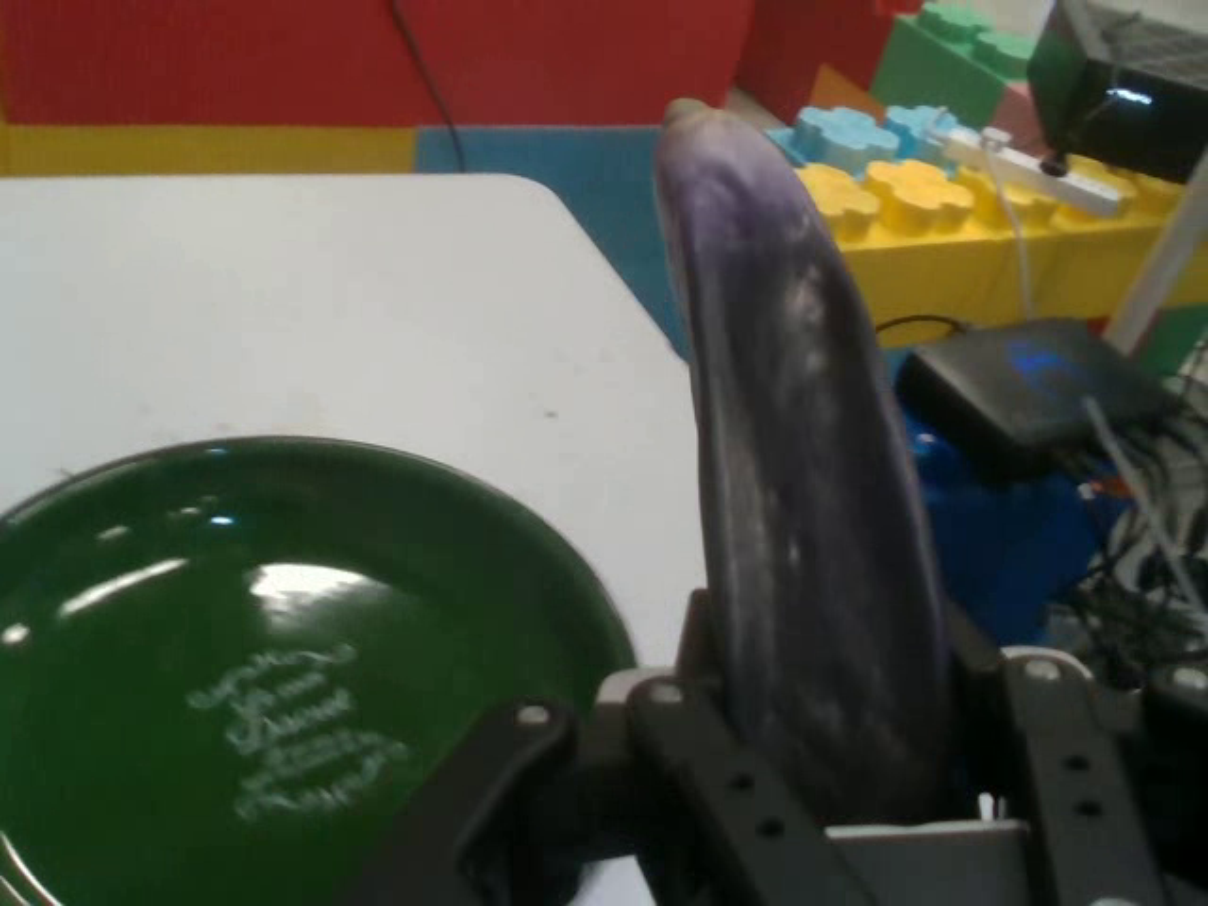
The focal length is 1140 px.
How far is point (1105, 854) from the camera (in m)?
0.101
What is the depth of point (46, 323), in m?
0.504
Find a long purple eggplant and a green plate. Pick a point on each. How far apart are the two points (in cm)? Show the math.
Long purple eggplant: pixel (823, 580), depth: about 15.4 cm
Green plate: pixel (257, 631), depth: about 39.4 cm
Difference across the image: about 15.5 cm
Depth difference = 39.4 - 15.4 = 24.0 cm
Distance = sqrt(difference across the image^2 + depth difference^2) = sqrt(15.5^2 + 24.0^2) = 28.6 cm
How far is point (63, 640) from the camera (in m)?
0.372
